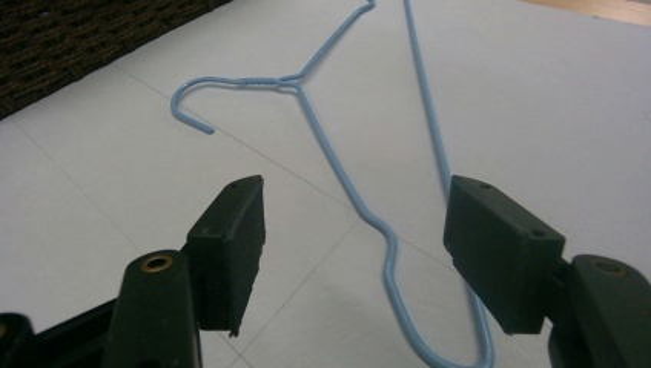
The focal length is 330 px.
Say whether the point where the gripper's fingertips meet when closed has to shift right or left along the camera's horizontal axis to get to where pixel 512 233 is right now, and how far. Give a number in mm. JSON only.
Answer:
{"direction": "right", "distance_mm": 32}

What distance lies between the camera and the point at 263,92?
10.46 inches

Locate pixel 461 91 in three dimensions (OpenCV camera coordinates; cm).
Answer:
(10.2, -6.9, 25.0)

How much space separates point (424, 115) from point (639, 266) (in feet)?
0.46

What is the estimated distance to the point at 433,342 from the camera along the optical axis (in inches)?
5.68

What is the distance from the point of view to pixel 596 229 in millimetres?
172

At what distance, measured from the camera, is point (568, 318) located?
0.06 metres

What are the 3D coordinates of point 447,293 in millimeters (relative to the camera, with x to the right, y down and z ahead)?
(58, 52, 157)

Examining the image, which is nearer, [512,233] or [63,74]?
[512,233]

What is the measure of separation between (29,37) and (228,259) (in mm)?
313

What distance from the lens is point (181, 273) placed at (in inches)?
2.49

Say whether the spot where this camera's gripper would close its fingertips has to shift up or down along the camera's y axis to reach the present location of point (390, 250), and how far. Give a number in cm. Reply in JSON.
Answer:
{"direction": "down", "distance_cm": 2.8}

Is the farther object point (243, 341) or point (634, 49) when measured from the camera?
point (634, 49)

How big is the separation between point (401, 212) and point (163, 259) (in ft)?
0.47

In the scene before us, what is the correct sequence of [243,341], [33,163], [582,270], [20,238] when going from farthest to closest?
[33,163]
[20,238]
[243,341]
[582,270]

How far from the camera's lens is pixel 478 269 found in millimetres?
85

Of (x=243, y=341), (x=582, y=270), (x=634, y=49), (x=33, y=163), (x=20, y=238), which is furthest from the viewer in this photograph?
(x=634, y=49)

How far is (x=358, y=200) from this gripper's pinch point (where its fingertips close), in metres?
0.08

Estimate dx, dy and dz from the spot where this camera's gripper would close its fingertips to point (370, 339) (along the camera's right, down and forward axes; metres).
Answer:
(0.011, 0.063, 0.035)

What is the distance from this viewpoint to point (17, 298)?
0.565 feet

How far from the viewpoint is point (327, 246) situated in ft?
0.58

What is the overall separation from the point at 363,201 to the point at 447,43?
0.18 m

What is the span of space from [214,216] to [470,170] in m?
0.17

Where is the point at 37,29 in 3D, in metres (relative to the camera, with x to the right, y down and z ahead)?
(-0.226, -0.121, 0.262)

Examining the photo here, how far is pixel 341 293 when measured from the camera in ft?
0.53

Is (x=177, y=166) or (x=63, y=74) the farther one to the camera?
(x=63, y=74)

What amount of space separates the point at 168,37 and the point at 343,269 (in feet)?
0.99
